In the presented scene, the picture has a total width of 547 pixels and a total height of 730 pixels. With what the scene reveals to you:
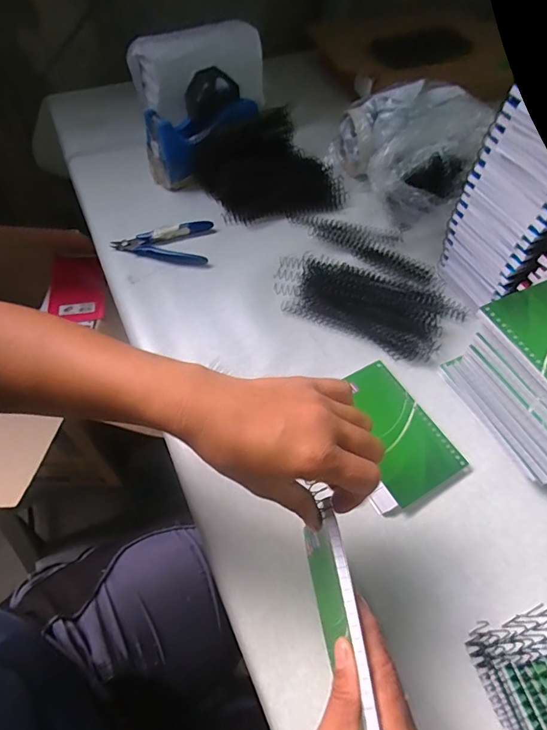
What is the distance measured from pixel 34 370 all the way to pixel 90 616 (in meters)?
0.28

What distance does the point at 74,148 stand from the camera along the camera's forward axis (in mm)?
653

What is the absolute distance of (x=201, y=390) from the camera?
255 millimetres

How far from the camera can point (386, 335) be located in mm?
462

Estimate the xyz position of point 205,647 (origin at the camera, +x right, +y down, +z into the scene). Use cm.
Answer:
(-7.0, 29.2, 44.1)

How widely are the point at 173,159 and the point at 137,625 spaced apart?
553 mm

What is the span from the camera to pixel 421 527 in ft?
1.17

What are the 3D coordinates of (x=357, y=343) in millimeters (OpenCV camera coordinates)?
(90, -23, 459)

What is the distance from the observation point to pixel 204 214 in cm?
55.5

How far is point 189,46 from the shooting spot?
58.8 centimetres

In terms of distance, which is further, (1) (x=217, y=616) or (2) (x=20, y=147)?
(2) (x=20, y=147)

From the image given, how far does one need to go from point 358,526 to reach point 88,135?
2.276ft

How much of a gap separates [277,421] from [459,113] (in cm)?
46.4

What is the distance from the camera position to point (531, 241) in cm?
37.9

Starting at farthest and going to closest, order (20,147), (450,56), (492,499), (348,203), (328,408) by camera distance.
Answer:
(20,147) > (450,56) > (348,203) > (492,499) > (328,408)

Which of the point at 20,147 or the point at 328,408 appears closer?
the point at 328,408

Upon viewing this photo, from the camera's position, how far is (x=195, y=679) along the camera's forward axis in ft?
1.41

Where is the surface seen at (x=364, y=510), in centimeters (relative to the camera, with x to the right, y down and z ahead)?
(7.8, 12.4, 36.4)

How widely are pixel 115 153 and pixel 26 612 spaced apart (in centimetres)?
60.4

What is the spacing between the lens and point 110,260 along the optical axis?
0.52 meters

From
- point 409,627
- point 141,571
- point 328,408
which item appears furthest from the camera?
point 141,571

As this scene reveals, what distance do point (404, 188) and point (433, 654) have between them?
0.45m

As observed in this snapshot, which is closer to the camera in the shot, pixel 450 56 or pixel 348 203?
pixel 348 203
